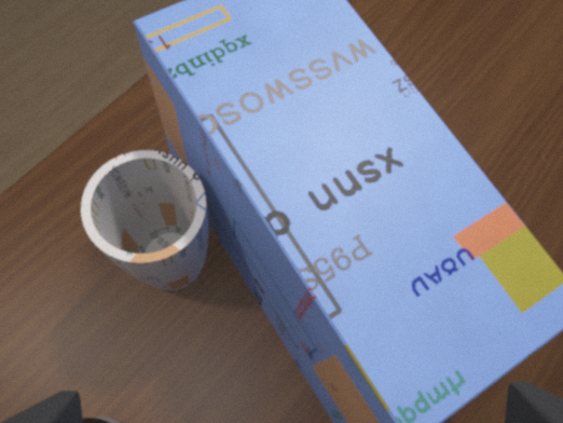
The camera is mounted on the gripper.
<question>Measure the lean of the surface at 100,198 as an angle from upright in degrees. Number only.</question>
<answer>1</answer>
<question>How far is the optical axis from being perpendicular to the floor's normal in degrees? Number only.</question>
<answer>67</answer>
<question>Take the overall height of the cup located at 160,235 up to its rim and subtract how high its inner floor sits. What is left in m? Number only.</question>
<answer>0.080</answer>
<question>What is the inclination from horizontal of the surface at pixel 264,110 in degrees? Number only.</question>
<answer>0</answer>
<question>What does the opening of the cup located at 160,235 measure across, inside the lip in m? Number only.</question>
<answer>0.044</answer>
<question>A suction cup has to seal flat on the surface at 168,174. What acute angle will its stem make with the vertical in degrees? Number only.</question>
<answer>89</answer>
